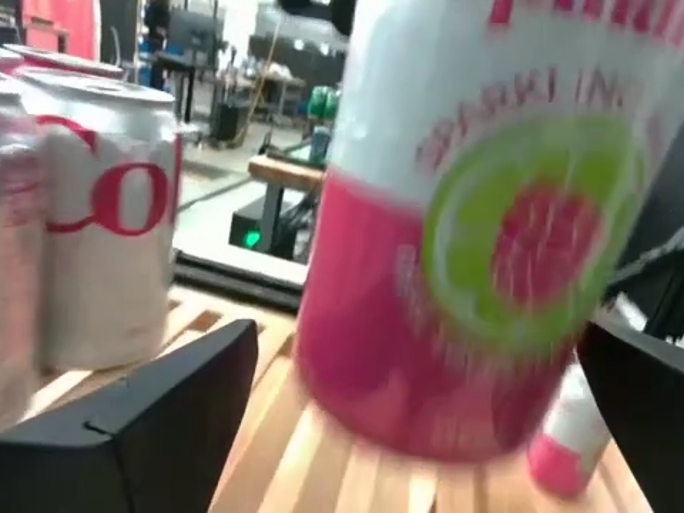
Query: To reach the pink-and-white can @ <515, 97>, which is stationary, would the red-and-silver can @ <107, 118> move closer to the camera or farther from the camera?
Result: closer
Query: If the goal is alignment with the red-and-silver can @ <107, 118>, is the correct sideways move for the gripper right or left?
Result: left
Query: The pink-and-white can @ <515, 97> is fixed in place; which horizontal direction should the red-and-silver can @ <107, 118> be shifted to reach it?
Result: right
Query: What's the vertical direction in the image for the gripper to retreat from the red-and-silver can @ <107, 118>?
Result: down
